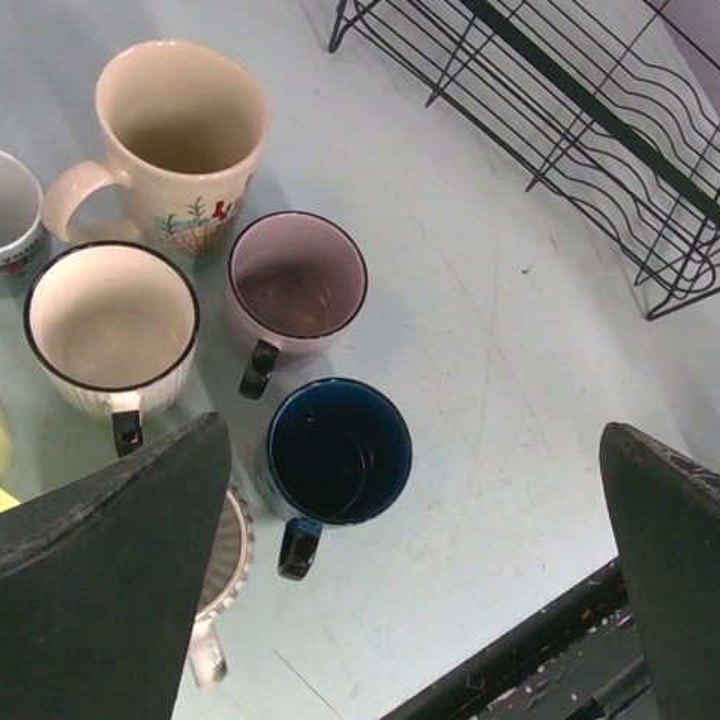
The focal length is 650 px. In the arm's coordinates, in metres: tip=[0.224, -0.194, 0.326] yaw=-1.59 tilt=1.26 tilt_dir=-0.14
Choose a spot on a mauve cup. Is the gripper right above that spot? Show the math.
Mauve cup: at (297, 269)
Where the gripper would land: (247, 548)
Offset right in the image ≈ 0.015 m
Offset up in the image ≈ 0.195 m
Image right, in the arm's axes = (cos(yaw), sin(yaw)) = (cos(-1.59), sin(-1.59)) = (-0.019, -1.000)
Image up, in the arm's axes = (-sin(yaw), cos(yaw)) = (1.000, -0.019)
Move = offset right × image right + offset up × image up = 0.015 × (-0.019, -1.000) + 0.195 × (1.000, -0.019) = (0.195, -0.019) m
Target = tip + move = (0.224, -0.194) + (0.195, -0.019) = (0.419, -0.213) m
Length of the move = √(0.195² + (-0.019)²) = 0.196 m
Lined up (within 0.02 m)? 0.196 ≥ 0.02, so no
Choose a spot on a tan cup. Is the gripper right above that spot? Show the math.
Tan cup: at (183, 111)
Where the gripper would land: (247, 548)
Offset right in the image ≈ -0.073 m
Offset up in the image ≈ 0.250 m
Image right, in the arm's axes = (cos(yaw), sin(yaw)) = (cos(-1.59), sin(-1.59)) = (-0.019, -1.000)
Image up, in the arm's axes = (-sin(yaw), cos(yaw)) = (1.000, -0.019)
Move = offset right × image right + offset up × image up = -0.073 × (-0.019, -1.000) + 0.250 × (1.000, -0.019) = (0.251, 0.068) m
Target = tip + move = (0.224, -0.194) + (0.251, 0.068) = (0.475, -0.126) m
Length of the move = √(0.251² + 0.068²) = 0.260 m
Lined up (within 0.02 m)? 0.260 ≥ 0.02, so no
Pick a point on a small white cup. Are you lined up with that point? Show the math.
Small white cup: at (113, 303)
Where the gripper would land: (247, 548)
Offset right in the image ≈ -0.102 m
Offset up in the image ≈ 0.147 m
Image right, in the arm's axes = (cos(yaw), sin(yaw)) = (cos(-1.59), sin(-1.59)) = (-0.019, -1.000)
Image up, in the arm's axes = (-sin(yaw), cos(yaw)) = (1.000, -0.019)
Move = offset right × image right + offset up × image up = -0.102 × (-0.019, -1.000) + 0.147 × (1.000, -0.019) = (0.149, 0.099) m
Target = tip + move = (0.224, -0.194) + (0.149, 0.099) = (0.373, -0.095) m
Length of the move = √(0.149² + 0.099²) = 0.179 m
Lined up (within 0.02 m)? 0.179 ≥ 0.02, so no
